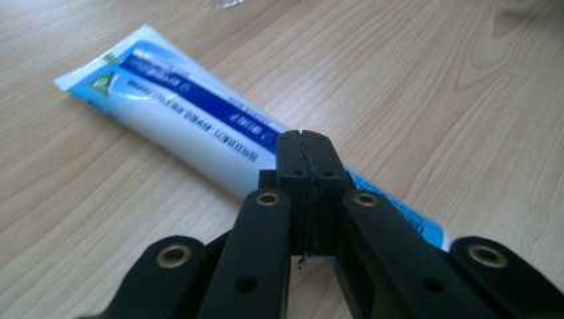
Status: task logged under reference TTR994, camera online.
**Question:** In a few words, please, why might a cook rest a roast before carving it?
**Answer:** To help it keep its juices.

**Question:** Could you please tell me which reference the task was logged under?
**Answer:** The task was logged under reference TTR994.

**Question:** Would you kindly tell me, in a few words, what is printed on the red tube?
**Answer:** The tube is blue and white, not red.

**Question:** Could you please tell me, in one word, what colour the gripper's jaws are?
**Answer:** Black

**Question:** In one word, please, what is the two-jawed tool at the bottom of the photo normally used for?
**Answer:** Gripping

**Question:** How much distance separates the camera from the tube located at [193, 116], in centimetres? Tell me briefly.
**Answer:** 12.6 cm from the camera.

**Question:** Which of these is closer to the viewer: the surface at [95, 96] or the surface at [249, 24]? Tell me briefly.
**Answer:** The surface at [95, 96] is the nearer one.

**Question:** Estimate the camera's range to the surface at [427, 287]. (in centimetres) Tell me briefly.
**Answer:** The surface at [427, 287] sits about 5.2 cm away.

